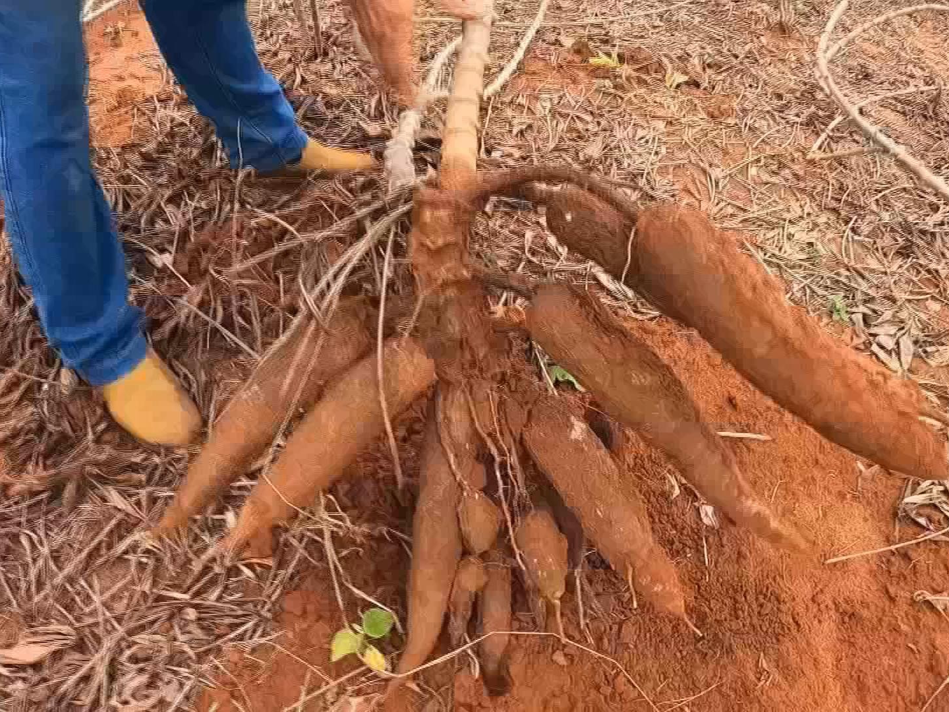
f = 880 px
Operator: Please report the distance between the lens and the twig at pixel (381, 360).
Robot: 0.871 meters.
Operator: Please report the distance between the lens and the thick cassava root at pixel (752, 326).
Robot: 0.769 meters.
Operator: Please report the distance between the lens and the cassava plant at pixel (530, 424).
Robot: 0.949 meters.
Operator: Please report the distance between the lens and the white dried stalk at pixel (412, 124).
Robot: 1.027 meters.
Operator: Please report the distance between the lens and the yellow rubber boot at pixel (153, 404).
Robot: 1.060 meters.
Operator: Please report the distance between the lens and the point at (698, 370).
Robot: 1.217 meters.
